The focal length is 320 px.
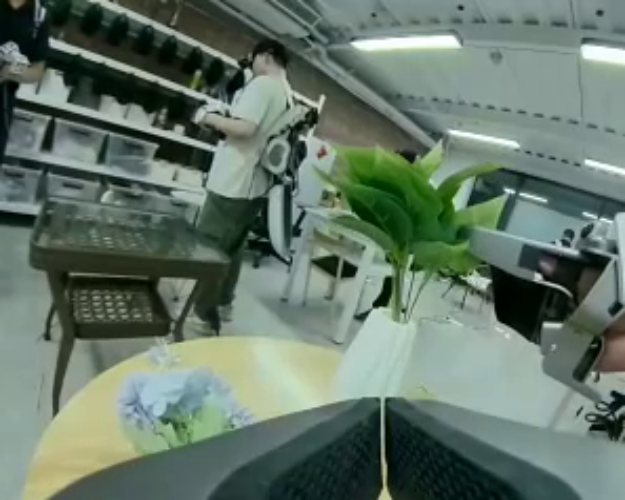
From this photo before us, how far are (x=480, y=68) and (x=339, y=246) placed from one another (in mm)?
2684

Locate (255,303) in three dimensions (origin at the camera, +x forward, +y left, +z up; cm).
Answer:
(243.3, 43.5, -40.6)

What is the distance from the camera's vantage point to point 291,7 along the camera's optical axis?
2.707 metres

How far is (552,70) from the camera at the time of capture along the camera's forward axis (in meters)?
2.275

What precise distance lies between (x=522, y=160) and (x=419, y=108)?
1905 millimetres

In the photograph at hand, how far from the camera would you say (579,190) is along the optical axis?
3841 millimetres

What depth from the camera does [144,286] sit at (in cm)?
142.9

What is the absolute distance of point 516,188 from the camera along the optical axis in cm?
448.3

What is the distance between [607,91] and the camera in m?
2.066

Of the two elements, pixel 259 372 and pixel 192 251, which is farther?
pixel 192 251

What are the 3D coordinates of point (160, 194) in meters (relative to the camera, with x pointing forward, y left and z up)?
(2.902, 1.418, 0.507)

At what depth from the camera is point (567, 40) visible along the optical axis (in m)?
1.641

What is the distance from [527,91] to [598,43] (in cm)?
182.5

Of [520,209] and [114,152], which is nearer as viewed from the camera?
[114,152]

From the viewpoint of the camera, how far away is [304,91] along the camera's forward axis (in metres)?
3.938

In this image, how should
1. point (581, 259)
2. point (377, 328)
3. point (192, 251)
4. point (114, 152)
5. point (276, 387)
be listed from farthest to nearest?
point (114, 152), point (192, 251), point (276, 387), point (377, 328), point (581, 259)

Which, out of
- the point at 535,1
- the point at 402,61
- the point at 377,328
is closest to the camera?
the point at 377,328

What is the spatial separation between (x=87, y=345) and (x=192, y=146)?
213.3 cm

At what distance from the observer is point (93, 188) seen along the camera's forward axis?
2484mm

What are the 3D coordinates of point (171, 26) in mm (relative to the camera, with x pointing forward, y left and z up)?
(2496, 1349, 1988)

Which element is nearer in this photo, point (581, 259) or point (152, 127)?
point (581, 259)

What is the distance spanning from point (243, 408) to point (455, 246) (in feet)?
0.909

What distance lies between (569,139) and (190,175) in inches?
176.86
